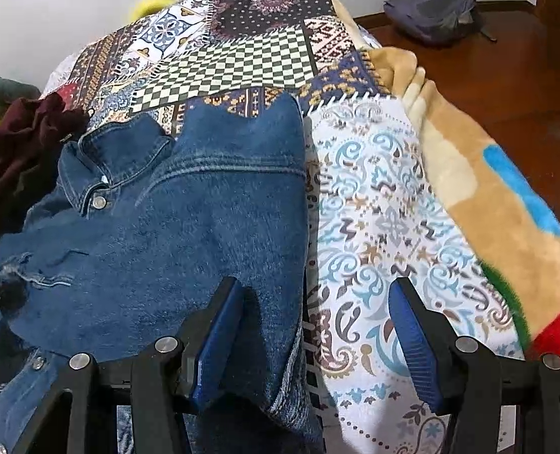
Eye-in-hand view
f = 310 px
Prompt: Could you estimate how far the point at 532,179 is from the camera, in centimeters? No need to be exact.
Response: 71

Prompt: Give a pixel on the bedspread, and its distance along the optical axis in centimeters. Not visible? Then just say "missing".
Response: 388,218, 16 centimetres

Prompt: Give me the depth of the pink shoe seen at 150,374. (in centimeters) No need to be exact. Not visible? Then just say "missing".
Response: missing

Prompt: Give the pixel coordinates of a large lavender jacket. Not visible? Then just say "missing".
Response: missing

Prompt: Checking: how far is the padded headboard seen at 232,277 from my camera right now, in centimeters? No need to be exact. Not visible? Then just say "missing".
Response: missing

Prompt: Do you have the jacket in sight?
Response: yes

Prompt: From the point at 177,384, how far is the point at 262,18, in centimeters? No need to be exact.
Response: 62

